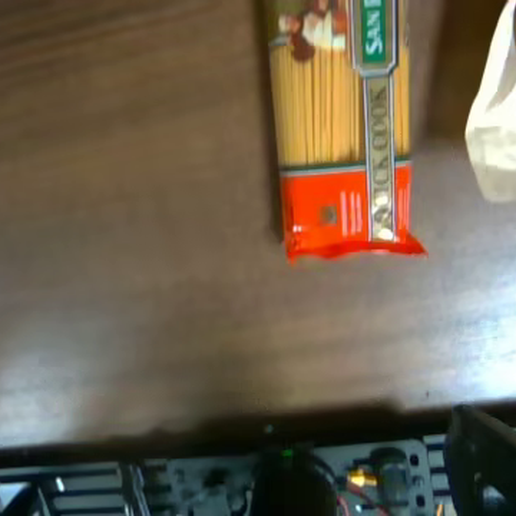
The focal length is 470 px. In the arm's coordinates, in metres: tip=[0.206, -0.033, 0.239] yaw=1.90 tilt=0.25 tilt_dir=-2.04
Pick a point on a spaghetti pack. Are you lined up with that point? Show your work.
Spaghetti pack: pixel (338, 37)
Where the gripper would land: (280, 225)
Gap right in the picture ≈ 0.031 m
Gap up in the picture ≈ 0.114 m
Picture right, in the arm's axes = (cos(yaw), sin(yaw)) = (cos(1.90), sin(1.90)) = (-0.323, 0.946)
Picture up, in the arm's axes = (-sin(yaw), cos(yaw)) = (-0.946, -0.323)
Move = gap right * picture right + gap up * picture up = 0.031 * (-0.323, 0.946) + 0.114 * (-0.946, -0.323) = (-0.118, -0.007) m
Target = tip + move = (0.206, -0.033) + (-0.118, -0.007) = (0.088, -0.040) m
Length of the move = sqrt((-0.118)^2 + (-0.007)^2) = 0.118 m
Lined up (within 0.02 m)? 0.118 >= 0.02, so no
